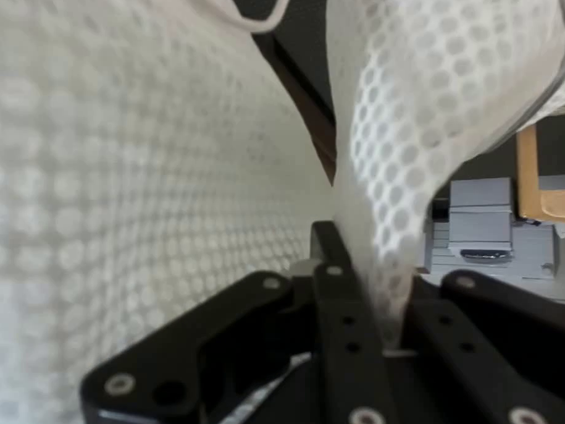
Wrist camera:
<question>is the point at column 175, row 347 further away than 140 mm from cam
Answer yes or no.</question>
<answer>no</answer>
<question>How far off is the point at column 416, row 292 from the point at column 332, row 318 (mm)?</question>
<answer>Between the point at column 332, row 318 and the point at column 416, row 292, the distance is 32 mm.</answer>
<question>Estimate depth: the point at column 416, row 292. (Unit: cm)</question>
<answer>The point at column 416, row 292 is at a depth of 12.0 cm.</answer>
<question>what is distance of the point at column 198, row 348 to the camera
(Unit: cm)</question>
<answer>The distance between the lens and the point at column 198, row 348 is 9.4 cm.</answer>
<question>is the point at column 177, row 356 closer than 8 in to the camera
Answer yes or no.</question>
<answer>yes</answer>
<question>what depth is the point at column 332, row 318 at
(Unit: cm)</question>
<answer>The point at column 332, row 318 lies at roughly 9.9 cm from the camera.</answer>
